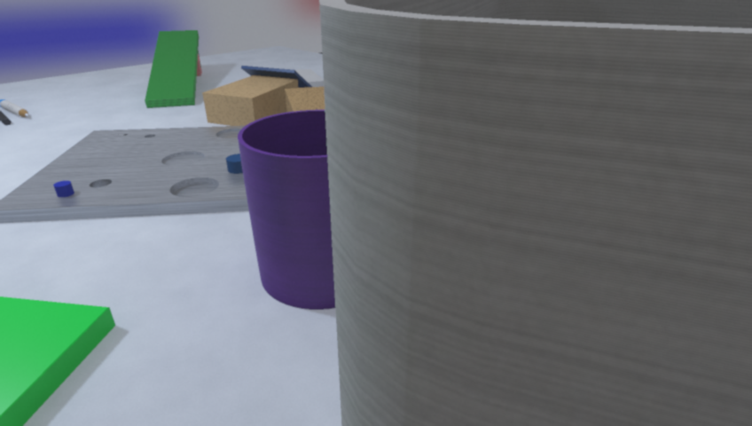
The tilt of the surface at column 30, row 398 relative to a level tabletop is 90 deg.
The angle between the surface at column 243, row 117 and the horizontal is 90 deg.
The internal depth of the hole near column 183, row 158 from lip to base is 3 mm.
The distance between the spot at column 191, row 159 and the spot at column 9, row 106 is 359 mm.
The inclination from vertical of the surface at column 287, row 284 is 2 deg.
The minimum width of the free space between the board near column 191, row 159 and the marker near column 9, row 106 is 149 mm.
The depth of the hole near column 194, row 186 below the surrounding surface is 6 mm.
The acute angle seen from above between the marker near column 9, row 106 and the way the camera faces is 51 deg.
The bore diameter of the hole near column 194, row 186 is 40 mm.
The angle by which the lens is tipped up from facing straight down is 62 deg.
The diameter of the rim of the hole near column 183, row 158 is 40 mm.
